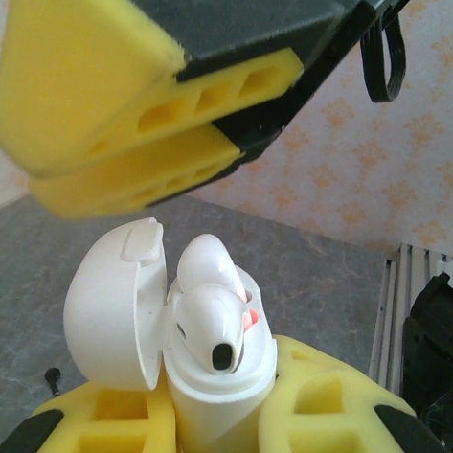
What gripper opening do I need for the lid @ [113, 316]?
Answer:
0.7 in wide.
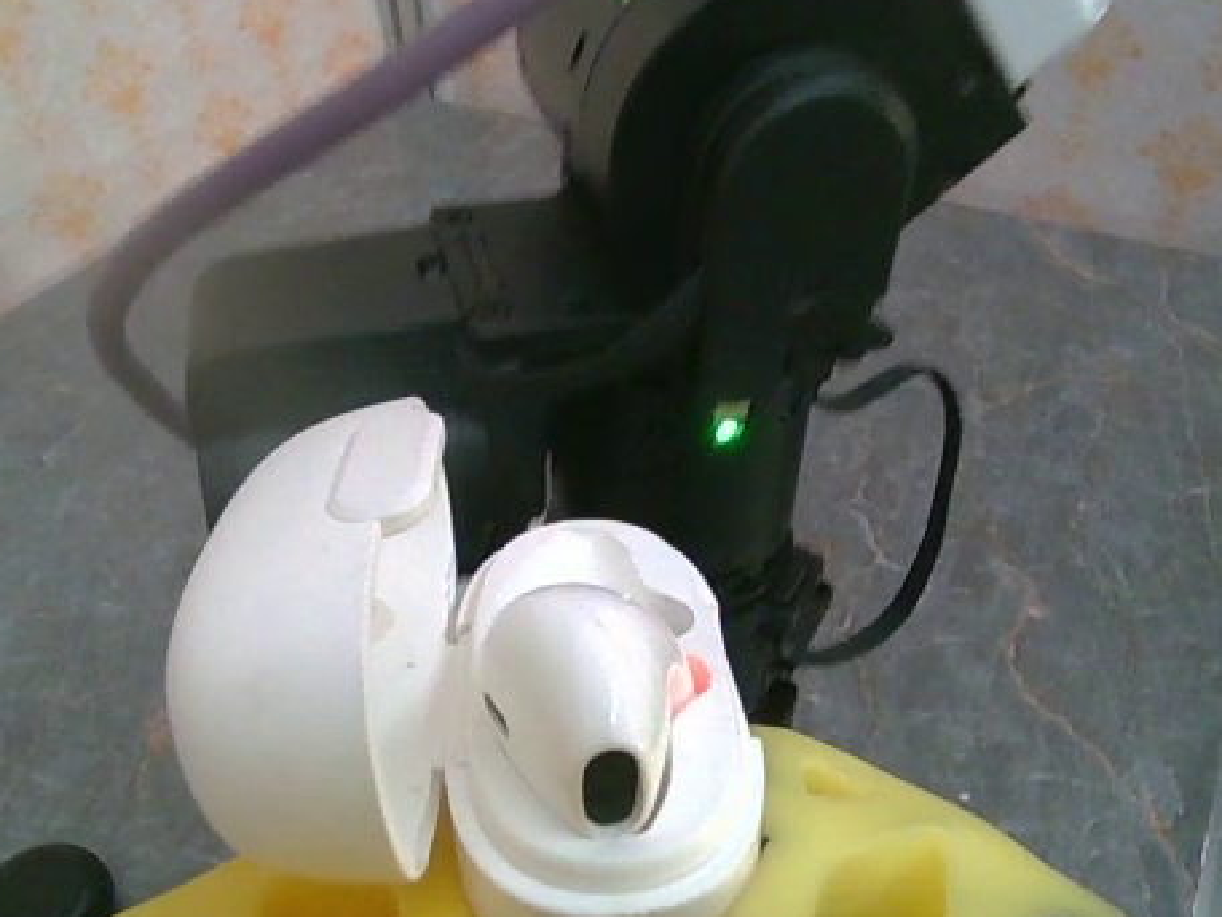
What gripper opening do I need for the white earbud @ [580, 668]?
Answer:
0.5 in wide.
